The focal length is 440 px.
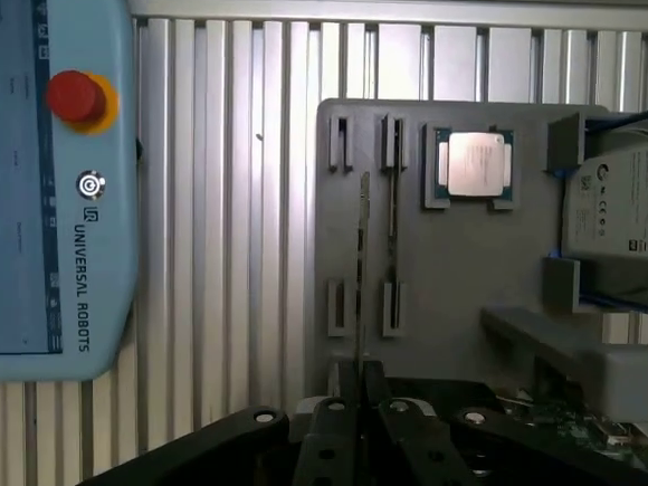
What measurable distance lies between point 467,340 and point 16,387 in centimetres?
32.5

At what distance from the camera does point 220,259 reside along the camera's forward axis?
0.313 m

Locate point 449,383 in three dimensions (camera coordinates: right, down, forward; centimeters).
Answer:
(8.1, 9.1, 28.4)

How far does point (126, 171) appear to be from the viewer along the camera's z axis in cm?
27.1

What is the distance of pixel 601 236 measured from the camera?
10.36 inches

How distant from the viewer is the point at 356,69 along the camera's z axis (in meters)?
0.310

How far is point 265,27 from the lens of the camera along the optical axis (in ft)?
1.008

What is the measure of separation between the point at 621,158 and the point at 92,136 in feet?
1.024

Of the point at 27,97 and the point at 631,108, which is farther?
the point at 631,108

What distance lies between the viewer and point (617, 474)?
79mm

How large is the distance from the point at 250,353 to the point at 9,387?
0.575 ft

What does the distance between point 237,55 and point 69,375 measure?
0.790ft

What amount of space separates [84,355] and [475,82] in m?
0.321

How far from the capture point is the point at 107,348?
0.905 ft

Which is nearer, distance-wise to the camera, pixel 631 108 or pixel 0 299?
pixel 0 299

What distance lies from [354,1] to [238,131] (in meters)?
0.123

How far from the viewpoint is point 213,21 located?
30.6 centimetres

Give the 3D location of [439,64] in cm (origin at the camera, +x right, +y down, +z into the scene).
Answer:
(8.2, -12.7, 31.0)

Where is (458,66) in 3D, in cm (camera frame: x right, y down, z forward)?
(9.6, -12.6, 31.1)

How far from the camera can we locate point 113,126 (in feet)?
0.875

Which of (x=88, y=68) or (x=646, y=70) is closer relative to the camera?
(x=88, y=68)
